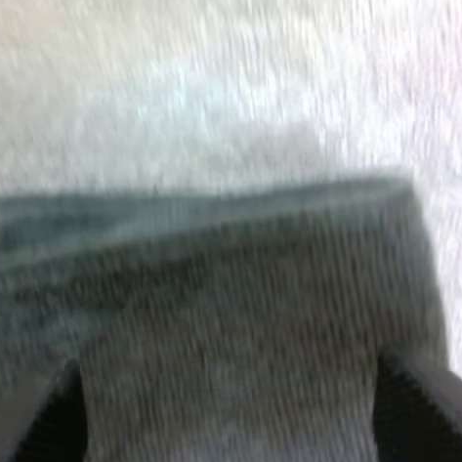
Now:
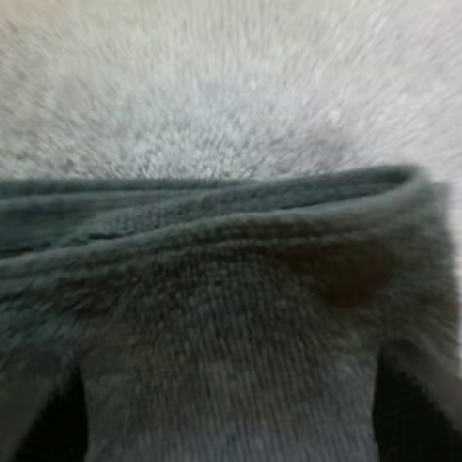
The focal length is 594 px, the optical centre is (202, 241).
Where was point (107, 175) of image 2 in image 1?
[129, 181]
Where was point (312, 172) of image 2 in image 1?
[301, 179]
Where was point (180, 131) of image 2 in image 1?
[189, 148]
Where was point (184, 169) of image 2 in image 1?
[193, 177]
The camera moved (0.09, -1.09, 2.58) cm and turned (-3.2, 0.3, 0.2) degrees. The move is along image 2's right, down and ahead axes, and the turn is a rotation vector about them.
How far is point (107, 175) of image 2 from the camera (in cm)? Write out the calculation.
Same point in image 1: (129, 181)
Lens distortion: small
Corrected for the turn = (129, 181) rotated by (3.2, -0.3, -0.2) degrees = (125, 147)
Shift in y = 147 − 175 = -28 px
Pixels from centre = 147 − 241 = -94 px
Depth = (focal length × move down − pixels from centre × move ahead) ÷ shift = (594 × (-1.09) − (-94) × 2.58) ÷ (-28) = (-647.46 − (-242.52)) ÷ (-28) = -404.94 ÷ (-28) = 14.5 cm
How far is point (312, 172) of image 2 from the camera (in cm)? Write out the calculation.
Same point in image 1: (301, 179)
Lens distortion: small
Corrected for the turn = (301, 179) rotated by (3.2, -0.3, -0.2) degrees = (298, 145)
Shift in y = 145 − 172 = -27 px
Pixels from centre = 145 − 241 = -96 px
Depth = (focal length × move down − pixels from centre × move ahead) ÷ shift = (594 × (-1.09) − (-96) × 2.58) ÷ (-27) = (-647.46 − (-247.68)) ÷ (-27) = -399.78 ÷ (-27) = 14.8 cm
